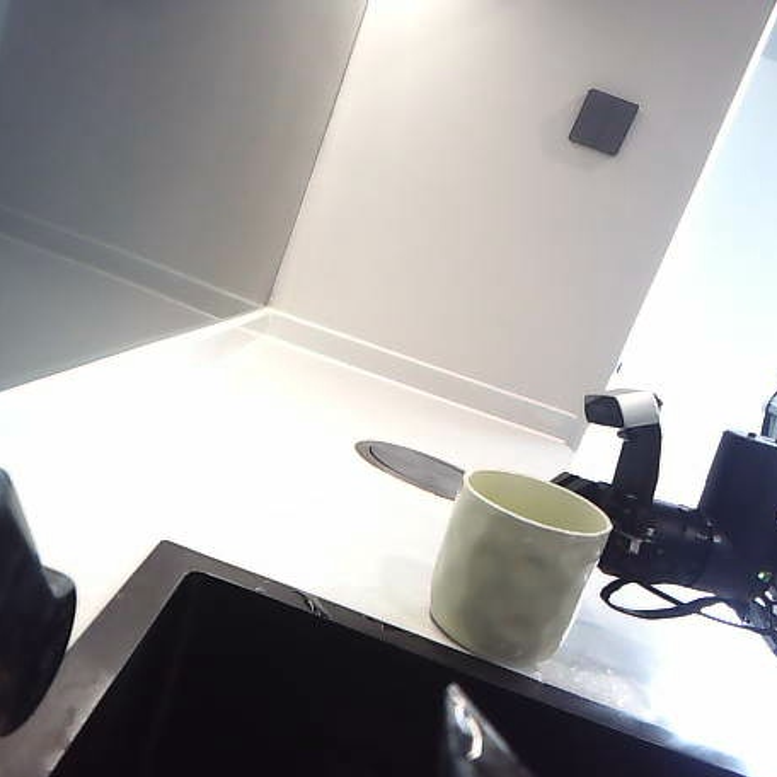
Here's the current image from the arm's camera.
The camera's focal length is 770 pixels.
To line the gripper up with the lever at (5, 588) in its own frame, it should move 2 inches left and 1 inch down.
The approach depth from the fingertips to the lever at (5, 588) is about 2 inches.
